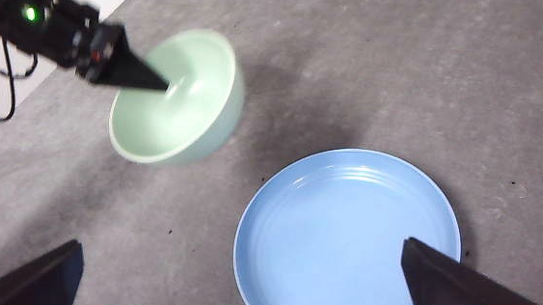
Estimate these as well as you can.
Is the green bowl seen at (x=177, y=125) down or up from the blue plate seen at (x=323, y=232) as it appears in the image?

Up.

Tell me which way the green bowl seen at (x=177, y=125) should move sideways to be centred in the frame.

Right.

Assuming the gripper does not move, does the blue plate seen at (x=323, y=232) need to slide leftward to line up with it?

Yes.

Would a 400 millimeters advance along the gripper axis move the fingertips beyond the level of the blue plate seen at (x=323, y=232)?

Yes.

